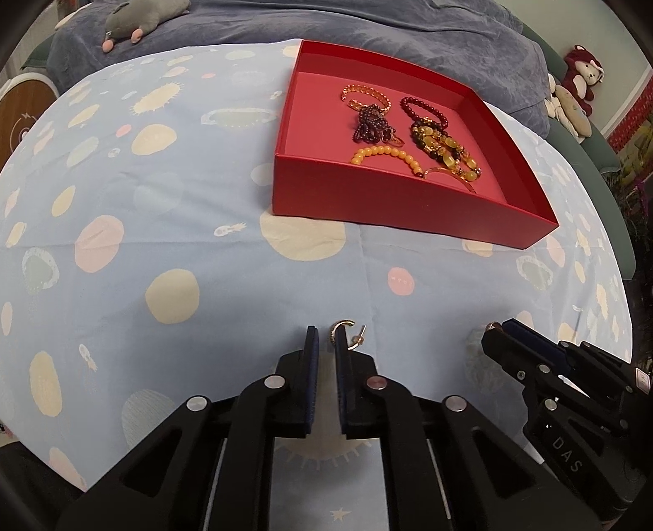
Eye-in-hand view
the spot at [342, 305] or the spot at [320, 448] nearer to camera the spot at [320, 448]
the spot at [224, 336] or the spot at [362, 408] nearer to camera the spot at [362, 408]
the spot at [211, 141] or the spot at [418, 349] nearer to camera the spot at [418, 349]
